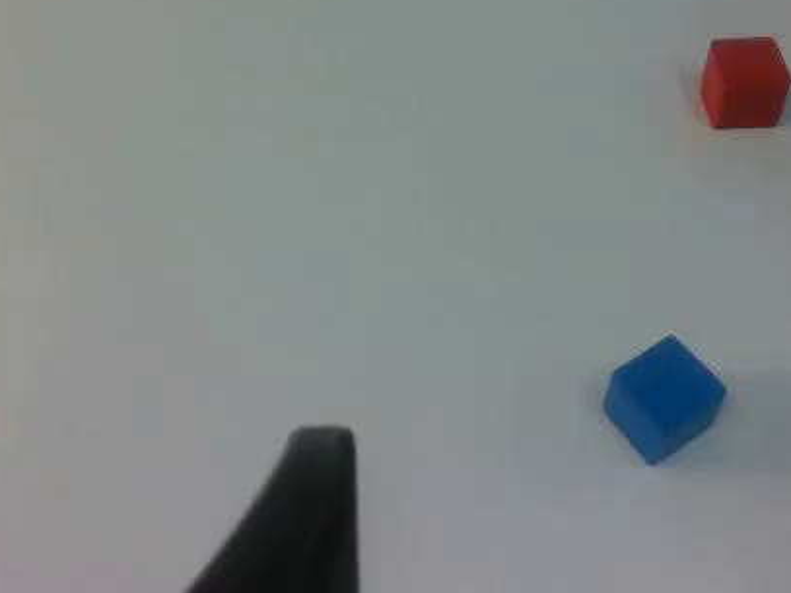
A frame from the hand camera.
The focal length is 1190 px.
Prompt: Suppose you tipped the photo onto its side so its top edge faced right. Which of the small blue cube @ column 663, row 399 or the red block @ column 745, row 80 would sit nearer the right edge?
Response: the red block

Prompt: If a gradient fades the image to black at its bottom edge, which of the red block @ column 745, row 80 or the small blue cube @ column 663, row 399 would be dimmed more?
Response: the small blue cube

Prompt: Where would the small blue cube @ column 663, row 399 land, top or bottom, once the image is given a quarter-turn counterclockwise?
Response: top

